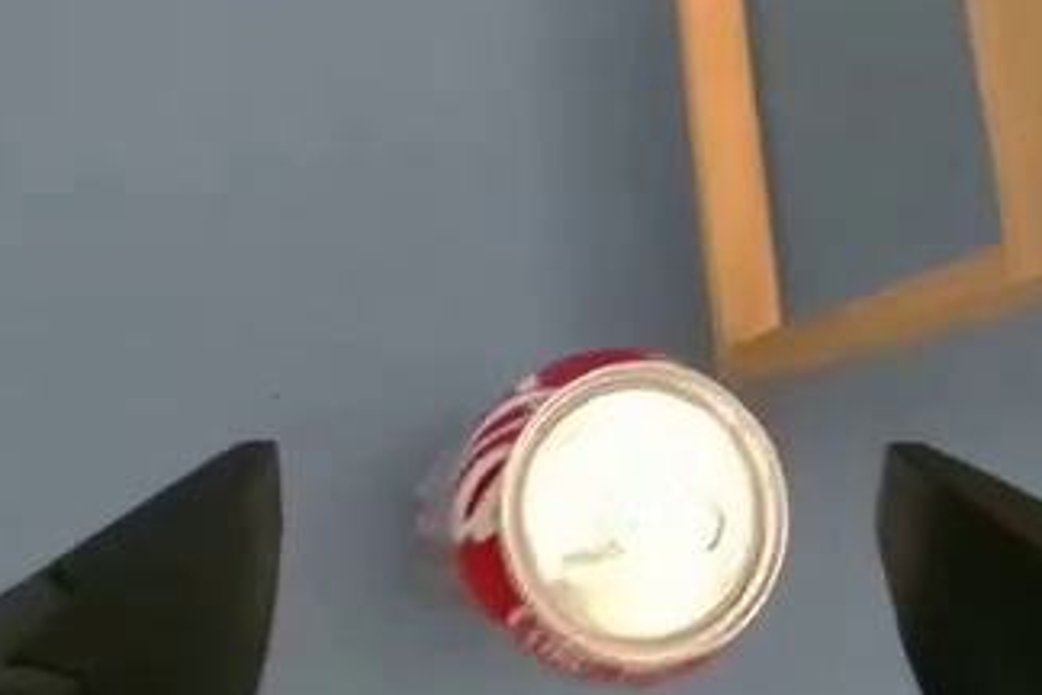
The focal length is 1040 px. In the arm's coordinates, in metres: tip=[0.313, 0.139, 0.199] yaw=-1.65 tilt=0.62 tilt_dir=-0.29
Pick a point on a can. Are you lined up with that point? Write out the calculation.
Can: at (622, 513)
Going straight down, the gripper lands at: (517, 517)
Offset right in the image ≈ 0.016 m
Offset up in the image ≈ 0.000 m
Image right, in the arm's axes = (cos(yaw), sin(yaw)) = (cos(-1.65), sin(-1.65)) = (-0.079, -0.997)
Image up, in the arm's axes = (-sin(yaw), cos(yaw)) = (0.997, -0.079)
Move = offset right × image right + offset up × image up = 0.016 × (-0.079, -0.997) + 0.000 × (0.997, -0.079) = (-0.001, -0.016) m
Goal = tip + move = (0.313, 0.139) + (-0.001, -0.016) = (0.312, 0.123) m
Length of the move = √((-0.001)² + (-0.016)²) = 0.016 m
Lined up (within 0.02 m)? 0.016 < 0.02, so yes
